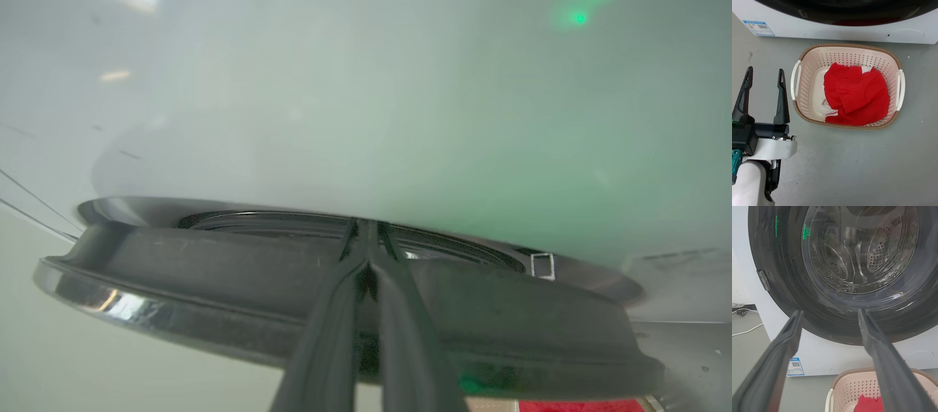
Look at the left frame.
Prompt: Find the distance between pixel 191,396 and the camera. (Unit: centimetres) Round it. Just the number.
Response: 40

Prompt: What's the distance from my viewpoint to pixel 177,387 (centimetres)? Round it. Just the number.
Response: 39

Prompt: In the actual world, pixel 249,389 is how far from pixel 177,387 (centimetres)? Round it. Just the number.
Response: 11

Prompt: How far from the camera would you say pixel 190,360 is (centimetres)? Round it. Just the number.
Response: 41

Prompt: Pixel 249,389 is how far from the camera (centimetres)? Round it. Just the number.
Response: 44

